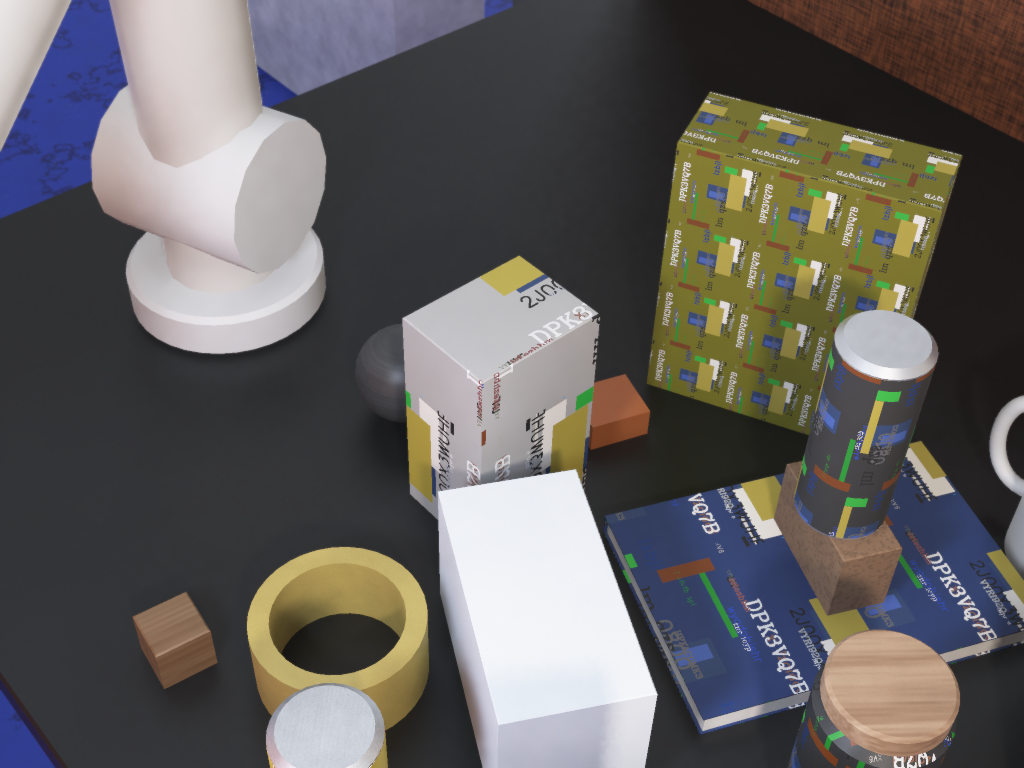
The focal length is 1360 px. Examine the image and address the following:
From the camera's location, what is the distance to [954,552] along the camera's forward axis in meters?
0.840

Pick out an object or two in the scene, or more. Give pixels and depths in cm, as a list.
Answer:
- jar [878, 706]: 62.4 cm
- can [864, 422]: 70.9 cm

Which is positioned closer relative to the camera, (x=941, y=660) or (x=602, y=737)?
(x=941, y=660)

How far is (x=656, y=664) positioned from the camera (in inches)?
31.30

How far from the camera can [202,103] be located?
862mm

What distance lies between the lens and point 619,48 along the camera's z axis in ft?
4.244

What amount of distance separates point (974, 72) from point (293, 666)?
0.823m

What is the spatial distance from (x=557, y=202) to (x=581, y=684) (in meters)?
0.534

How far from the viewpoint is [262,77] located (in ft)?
9.405

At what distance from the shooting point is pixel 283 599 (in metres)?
0.775

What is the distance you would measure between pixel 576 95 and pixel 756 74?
0.174 m

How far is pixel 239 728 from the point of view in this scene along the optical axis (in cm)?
75.8

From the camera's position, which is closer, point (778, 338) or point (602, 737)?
point (602, 737)

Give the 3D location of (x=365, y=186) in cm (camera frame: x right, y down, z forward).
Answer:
(-12.1, -16.3, 112.6)

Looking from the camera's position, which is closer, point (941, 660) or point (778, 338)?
point (941, 660)

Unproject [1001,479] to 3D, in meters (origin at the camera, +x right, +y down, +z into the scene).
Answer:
(0.313, 0.061, 0.870)

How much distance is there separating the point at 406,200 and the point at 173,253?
0.733 feet

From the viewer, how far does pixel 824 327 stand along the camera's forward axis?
34.09 inches
